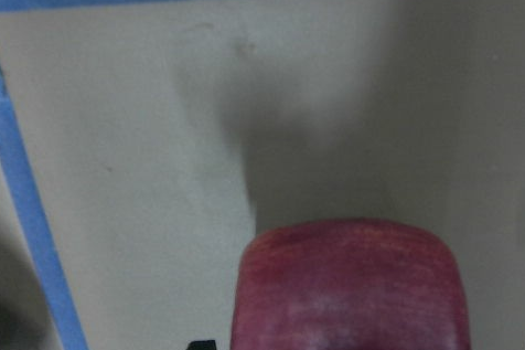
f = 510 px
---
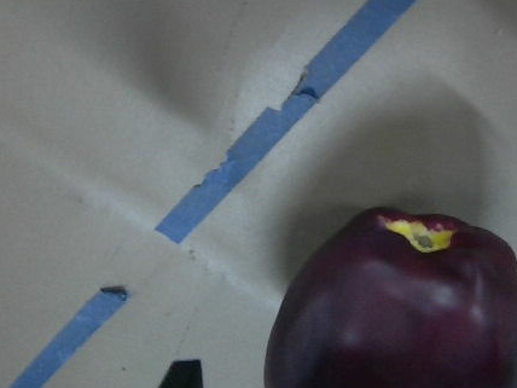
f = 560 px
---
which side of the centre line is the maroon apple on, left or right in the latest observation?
right
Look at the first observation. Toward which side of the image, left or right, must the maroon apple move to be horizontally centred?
left
